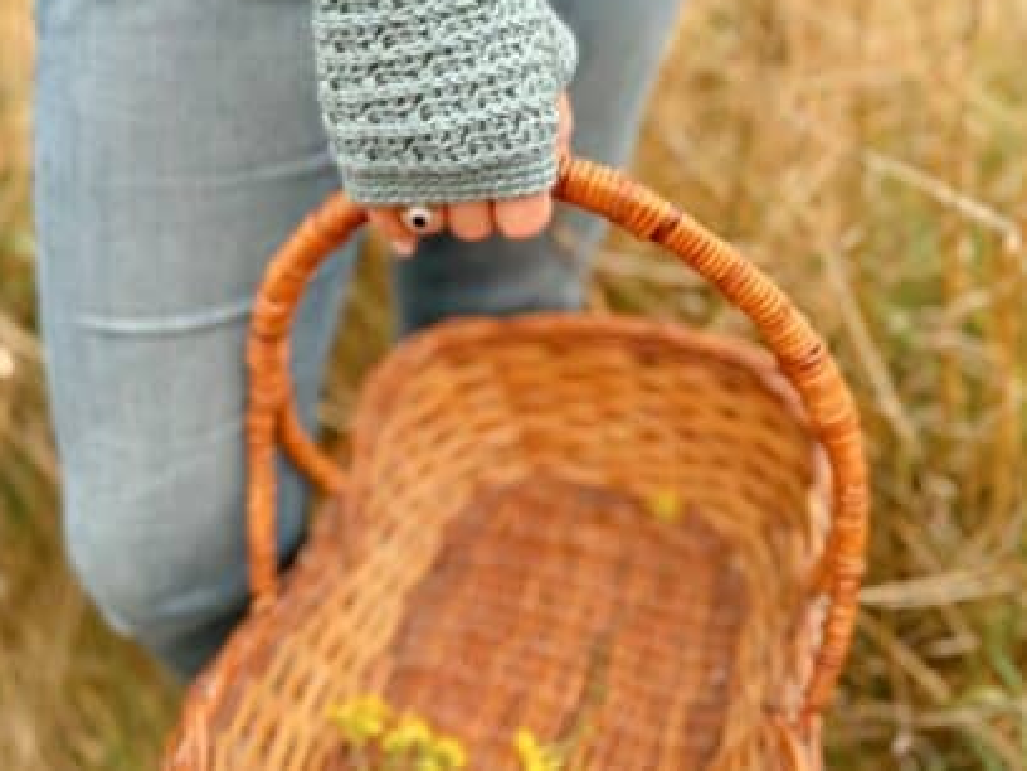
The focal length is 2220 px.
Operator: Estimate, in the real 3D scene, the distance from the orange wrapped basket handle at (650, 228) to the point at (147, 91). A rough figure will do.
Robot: about 21cm
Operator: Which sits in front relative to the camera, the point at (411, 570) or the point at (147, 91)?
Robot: the point at (147, 91)
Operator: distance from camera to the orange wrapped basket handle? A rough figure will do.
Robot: about 86cm
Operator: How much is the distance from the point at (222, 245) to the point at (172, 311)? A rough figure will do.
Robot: about 3cm
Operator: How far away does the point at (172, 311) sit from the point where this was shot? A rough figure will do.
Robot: about 93cm
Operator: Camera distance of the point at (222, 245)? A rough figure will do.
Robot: about 94cm
